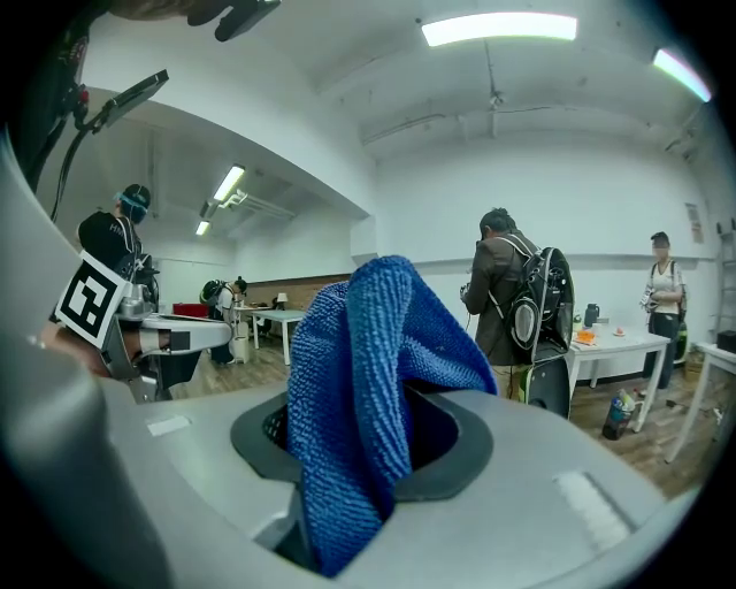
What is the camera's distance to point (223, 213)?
11.276ft

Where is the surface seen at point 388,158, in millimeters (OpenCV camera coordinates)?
(328, -1944, 2204)

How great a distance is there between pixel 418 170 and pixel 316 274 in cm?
226.3

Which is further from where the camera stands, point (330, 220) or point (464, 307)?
point (330, 220)

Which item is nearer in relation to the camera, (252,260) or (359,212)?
(359,212)

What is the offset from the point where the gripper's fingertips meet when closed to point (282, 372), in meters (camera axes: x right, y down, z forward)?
(-1.162, 1.101, 2.062)

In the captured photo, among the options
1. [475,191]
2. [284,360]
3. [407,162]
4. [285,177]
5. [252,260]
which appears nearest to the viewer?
[285,177]

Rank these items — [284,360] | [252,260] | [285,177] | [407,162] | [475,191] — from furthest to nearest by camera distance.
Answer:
[252,260]
[284,360]
[407,162]
[475,191]
[285,177]

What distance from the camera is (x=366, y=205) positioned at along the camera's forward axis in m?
2.068

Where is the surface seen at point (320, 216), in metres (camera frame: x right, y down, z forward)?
(-0.830, -1.328, 2.980)

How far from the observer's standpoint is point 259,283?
4.464 meters

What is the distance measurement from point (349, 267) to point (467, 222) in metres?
1.711

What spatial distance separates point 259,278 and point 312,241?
2270 millimetres

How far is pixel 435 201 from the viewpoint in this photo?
1.888m

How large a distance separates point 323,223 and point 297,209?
3.209 feet

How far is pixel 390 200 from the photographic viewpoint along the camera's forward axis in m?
2.198

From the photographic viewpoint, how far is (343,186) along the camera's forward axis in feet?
5.526

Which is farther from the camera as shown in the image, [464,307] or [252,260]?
[252,260]

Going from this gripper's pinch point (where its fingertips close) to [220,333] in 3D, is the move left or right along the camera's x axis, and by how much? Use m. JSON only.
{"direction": "left", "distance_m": 0.157}

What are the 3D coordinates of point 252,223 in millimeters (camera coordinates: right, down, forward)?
(-3204, -1865, 4242)

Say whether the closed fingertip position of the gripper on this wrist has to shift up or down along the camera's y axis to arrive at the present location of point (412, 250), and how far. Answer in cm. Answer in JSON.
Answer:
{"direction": "up", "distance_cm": 53.5}

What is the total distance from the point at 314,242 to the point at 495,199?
2.806 m

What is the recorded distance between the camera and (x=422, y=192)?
1.961m

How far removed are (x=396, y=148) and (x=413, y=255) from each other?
1550 mm

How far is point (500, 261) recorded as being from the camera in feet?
2.224

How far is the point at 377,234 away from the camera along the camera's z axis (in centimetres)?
214.2

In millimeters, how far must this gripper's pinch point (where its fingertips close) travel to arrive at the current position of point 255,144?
1523
